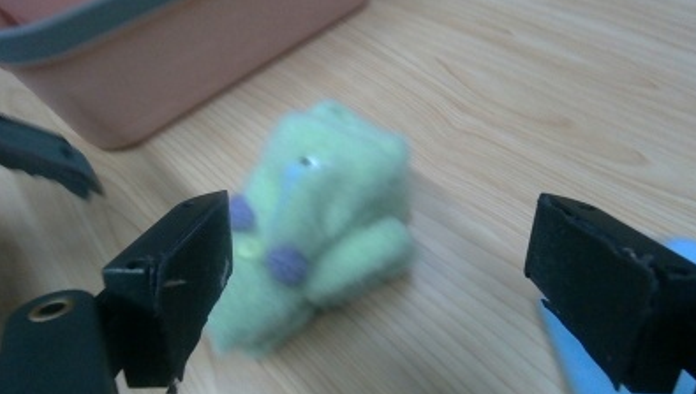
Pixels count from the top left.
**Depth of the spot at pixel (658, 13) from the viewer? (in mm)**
Approximately 283 mm.

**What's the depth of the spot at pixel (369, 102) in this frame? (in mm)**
Somewhere near 252 mm.

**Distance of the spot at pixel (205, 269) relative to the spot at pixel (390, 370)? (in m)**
That's roughly 0.110 m.

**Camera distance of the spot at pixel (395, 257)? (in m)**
The depth is 0.166 m.

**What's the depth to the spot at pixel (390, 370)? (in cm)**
16.0 cm, roughly.

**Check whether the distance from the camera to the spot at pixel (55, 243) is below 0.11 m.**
no

